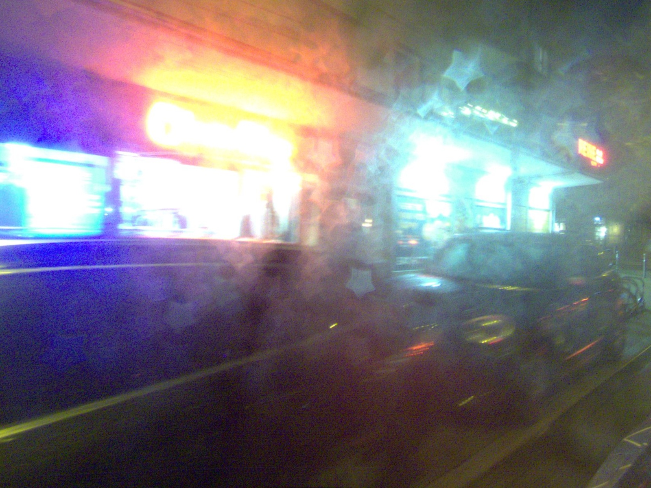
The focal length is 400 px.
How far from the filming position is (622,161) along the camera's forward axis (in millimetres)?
38323

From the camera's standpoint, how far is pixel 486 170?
13.5 metres

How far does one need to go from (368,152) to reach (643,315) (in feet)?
21.1

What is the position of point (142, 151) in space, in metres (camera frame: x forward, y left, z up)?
(6.17, 2.85, 1.39)

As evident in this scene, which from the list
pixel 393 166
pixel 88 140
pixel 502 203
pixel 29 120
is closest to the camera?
pixel 29 120

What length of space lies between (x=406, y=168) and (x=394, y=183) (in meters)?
0.64

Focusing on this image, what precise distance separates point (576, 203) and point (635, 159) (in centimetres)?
656

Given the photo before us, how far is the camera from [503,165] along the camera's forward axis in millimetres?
12976

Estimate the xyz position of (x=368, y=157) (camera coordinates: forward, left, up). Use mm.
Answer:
(9770, -1035, 2015)

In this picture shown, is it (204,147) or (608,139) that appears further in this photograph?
(608,139)

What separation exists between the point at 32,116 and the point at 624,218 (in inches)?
1847

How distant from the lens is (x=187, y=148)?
6.64 metres

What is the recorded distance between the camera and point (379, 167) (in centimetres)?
997

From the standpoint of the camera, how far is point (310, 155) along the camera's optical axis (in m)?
8.54

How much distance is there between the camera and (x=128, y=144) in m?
6.27

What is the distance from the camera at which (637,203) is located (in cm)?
4120

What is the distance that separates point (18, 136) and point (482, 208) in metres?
12.3

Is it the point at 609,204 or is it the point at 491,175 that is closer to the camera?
the point at 491,175

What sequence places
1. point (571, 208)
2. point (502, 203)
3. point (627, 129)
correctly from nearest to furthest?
1. point (502, 203)
2. point (627, 129)
3. point (571, 208)

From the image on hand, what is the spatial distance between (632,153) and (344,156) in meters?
41.8

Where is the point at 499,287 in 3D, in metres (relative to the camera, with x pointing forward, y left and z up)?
(3.98, -1.68, -0.41)

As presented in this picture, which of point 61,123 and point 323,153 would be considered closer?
point 61,123

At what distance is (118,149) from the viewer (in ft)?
19.8
